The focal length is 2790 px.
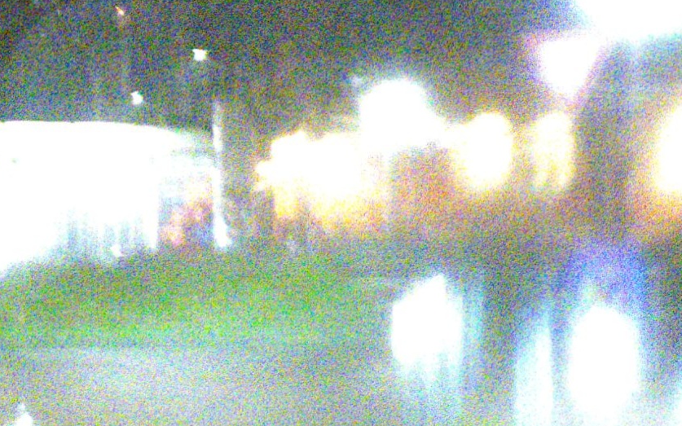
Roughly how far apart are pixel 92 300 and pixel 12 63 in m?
3.97

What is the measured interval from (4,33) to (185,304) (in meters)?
3.71

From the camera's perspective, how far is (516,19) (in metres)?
23.3

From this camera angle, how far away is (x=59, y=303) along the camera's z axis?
31.9m

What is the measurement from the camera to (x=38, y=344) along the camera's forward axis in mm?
31698

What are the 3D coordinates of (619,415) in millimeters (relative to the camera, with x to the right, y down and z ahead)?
(1367, 989, 13759)

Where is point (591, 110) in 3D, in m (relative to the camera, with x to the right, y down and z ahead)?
(2.06, -0.84, 23.18)

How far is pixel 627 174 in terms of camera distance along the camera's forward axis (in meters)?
23.1

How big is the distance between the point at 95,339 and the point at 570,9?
9.92 m

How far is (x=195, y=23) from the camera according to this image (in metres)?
35.6

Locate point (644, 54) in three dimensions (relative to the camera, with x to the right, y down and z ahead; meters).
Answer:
(2.50, -1.29, 23.14)

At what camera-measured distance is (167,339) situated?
3150 cm

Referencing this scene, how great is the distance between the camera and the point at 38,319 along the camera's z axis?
32.0 metres

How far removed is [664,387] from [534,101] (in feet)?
31.7

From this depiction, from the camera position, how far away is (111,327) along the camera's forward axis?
31483 millimetres

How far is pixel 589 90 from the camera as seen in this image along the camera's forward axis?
2318 centimetres
